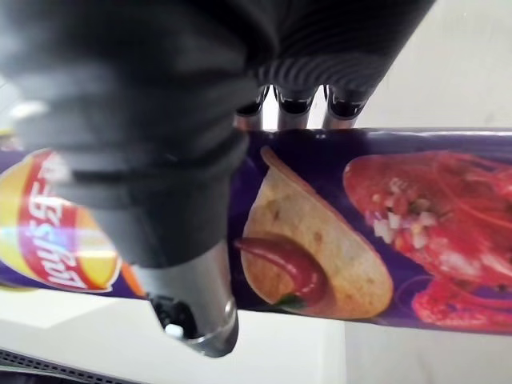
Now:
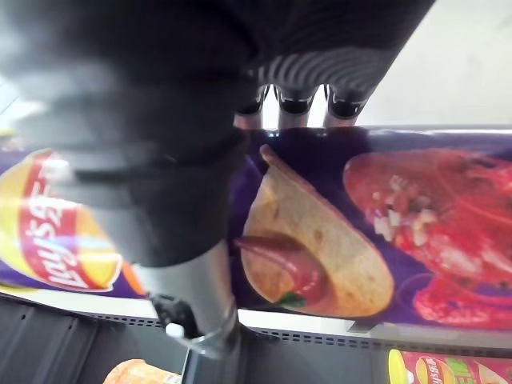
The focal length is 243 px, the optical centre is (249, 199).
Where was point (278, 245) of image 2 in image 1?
moved
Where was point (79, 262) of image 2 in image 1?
moved
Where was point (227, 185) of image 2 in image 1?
on the gripper
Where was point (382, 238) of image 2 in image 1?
moved
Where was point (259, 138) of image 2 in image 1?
on the gripper
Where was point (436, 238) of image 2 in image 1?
moved
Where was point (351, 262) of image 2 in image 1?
moved
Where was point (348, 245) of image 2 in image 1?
moved
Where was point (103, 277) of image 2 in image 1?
moved
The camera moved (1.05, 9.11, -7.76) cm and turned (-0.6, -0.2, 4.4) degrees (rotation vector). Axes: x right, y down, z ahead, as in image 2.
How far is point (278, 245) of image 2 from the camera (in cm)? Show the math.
Match in image 1: it moved, so can't triangulate
Estimated depth ≈ 8.3 cm
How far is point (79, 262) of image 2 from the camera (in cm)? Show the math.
Match in image 1: it moved, so can't triangulate
Estimated depth ≈ 9.0 cm
